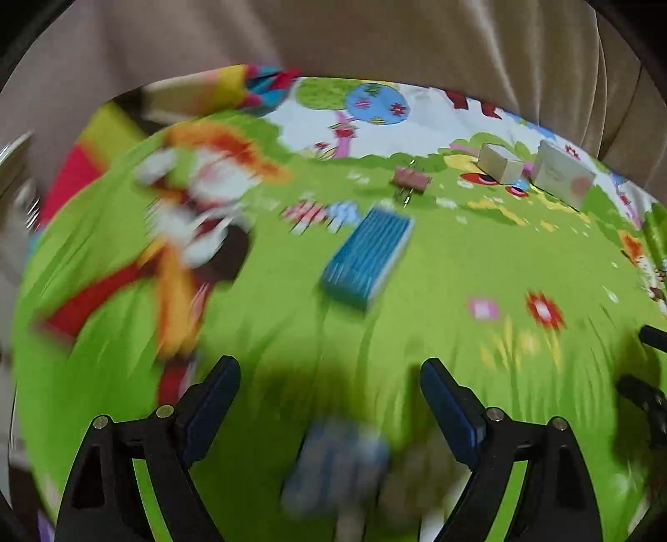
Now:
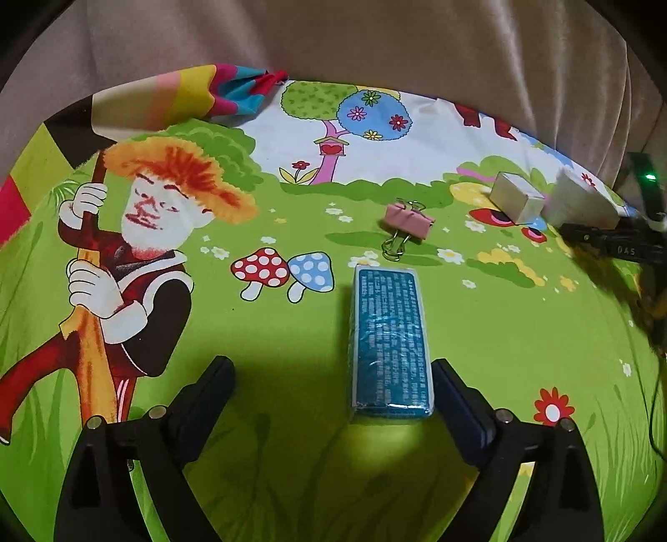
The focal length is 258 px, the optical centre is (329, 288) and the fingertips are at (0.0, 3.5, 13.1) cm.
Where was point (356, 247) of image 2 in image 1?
[374, 197]
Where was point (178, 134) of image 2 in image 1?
[221, 120]
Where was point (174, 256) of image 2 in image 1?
[235, 205]
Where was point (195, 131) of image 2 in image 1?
[233, 118]
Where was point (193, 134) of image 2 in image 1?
[232, 120]
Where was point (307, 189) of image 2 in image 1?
[329, 162]
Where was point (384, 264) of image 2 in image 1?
[395, 208]
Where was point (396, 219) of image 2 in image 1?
[402, 177]
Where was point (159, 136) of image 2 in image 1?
[207, 121]
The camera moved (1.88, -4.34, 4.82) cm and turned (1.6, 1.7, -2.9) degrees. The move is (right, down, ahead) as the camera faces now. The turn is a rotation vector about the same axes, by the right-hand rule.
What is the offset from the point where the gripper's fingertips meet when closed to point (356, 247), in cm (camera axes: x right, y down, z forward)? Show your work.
In image 1: (374, 197)
Lens distortion: too large to triangulate
Estimated depth: about 16.6 cm
Right of the camera = (x - centre x) * depth / focal length = (356 - 329) * 16.6 / 258 = 1.7 cm
Down from the camera = (y - centre y) * depth / focal length = (247 - 288) * 16.6 / 258 = -2.6 cm
Offset = (right, down, depth) - fingertips = (1.7, -2.6, 16.6) - (0.0, 3.5, 13.1) = (1.7, -6.1, 3.5) cm
If I closed now, would that point be between the fingertips? no
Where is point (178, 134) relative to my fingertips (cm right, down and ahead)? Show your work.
In image 1: (221, 120)
Lens distortion: too large to triangulate
Estimated depth: about 16.9 cm
Right of the camera: about -13.3 cm
Down from the camera: about -13.5 cm
Offset = (right, down, depth) - fingertips = (-13.3, -13.5, 16.9) - (0.0, 3.5, 13.1) = (-13.3, -17.0, 3.8) cm
If I closed now, would that point be between the fingertips? no
